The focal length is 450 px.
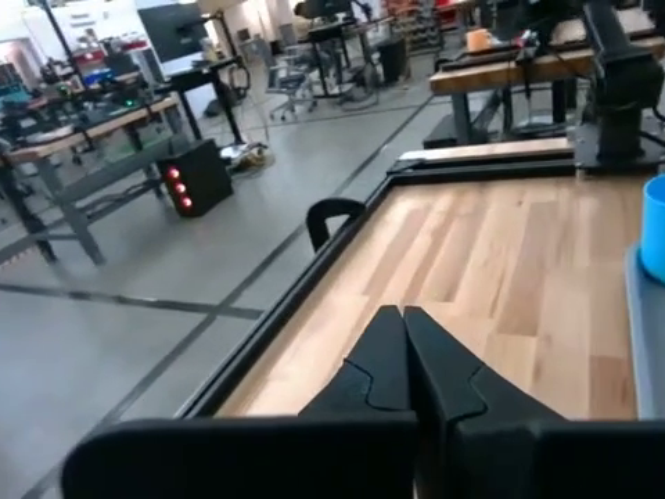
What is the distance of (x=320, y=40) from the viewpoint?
4.99m

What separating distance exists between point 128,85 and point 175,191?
897 mm

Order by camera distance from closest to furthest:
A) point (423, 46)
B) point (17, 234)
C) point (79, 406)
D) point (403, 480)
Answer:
point (403, 480) < point (79, 406) < point (17, 234) < point (423, 46)

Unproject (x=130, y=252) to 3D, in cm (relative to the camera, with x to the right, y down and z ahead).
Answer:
(-140.5, 2.5, 325.2)

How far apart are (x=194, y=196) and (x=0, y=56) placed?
7.458 feet

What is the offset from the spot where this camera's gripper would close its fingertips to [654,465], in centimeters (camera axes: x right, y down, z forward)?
(0.7, -0.3, -7.5)

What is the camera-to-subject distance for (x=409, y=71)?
5531mm

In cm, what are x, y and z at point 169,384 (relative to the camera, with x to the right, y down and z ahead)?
(-66.1, 55.2, 187.8)

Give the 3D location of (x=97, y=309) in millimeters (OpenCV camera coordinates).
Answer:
(-1322, 341, 2629)

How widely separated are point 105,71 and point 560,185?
170.41 inches

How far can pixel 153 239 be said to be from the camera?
339.9 centimetres

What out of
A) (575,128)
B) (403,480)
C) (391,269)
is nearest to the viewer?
(403,480)

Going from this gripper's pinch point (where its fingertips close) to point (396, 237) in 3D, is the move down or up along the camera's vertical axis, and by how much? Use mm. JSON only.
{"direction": "up", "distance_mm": 37}

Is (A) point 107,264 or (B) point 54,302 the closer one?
(B) point 54,302

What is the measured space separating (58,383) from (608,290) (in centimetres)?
232.1

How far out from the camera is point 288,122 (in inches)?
209.21

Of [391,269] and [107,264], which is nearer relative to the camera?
[391,269]

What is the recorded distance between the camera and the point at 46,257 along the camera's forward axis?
135.87 inches

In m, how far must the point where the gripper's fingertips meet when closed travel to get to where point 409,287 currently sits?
0.43

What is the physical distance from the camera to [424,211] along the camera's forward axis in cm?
69.8

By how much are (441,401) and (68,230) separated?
3.63 meters

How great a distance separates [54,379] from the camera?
7.040ft

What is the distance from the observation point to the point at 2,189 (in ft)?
9.93

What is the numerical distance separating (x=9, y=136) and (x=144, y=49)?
1507 millimetres

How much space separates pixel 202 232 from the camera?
3.27m

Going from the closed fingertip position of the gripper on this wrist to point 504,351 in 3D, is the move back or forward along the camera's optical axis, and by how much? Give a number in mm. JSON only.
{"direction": "forward", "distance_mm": 292}

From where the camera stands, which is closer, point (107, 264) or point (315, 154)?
point (107, 264)
